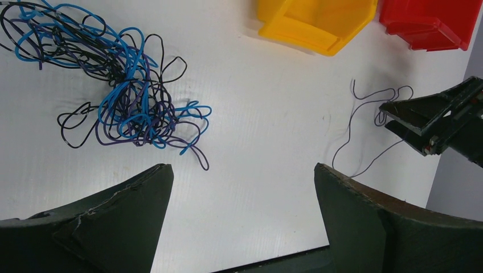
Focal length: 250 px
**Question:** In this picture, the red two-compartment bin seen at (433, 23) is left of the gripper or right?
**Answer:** Right, no doubt.

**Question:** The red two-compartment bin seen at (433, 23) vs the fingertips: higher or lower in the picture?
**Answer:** The red two-compartment bin seen at (433, 23) is higher in the picture.

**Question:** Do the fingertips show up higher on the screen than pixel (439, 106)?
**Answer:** No.

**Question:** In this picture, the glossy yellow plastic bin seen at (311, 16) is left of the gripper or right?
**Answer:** Right, no doubt.

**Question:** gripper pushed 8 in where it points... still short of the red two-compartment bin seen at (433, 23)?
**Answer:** yes

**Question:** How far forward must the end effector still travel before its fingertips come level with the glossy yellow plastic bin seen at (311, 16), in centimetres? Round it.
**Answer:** About 25 cm, forward only.

